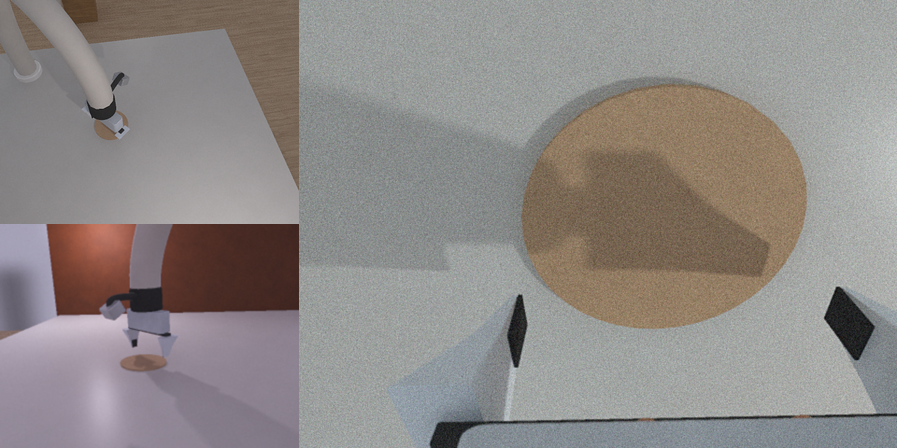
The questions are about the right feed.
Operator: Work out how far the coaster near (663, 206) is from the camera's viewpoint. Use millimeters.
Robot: 127 mm.
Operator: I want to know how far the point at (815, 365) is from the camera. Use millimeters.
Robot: 178 mm from the camera.
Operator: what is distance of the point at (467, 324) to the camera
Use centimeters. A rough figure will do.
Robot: Looks like 17 cm.
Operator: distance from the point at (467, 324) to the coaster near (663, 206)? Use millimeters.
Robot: It's about 104 mm.
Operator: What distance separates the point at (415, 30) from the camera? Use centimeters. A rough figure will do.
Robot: Close to 10 cm.
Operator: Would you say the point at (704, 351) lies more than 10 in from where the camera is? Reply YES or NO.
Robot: NO
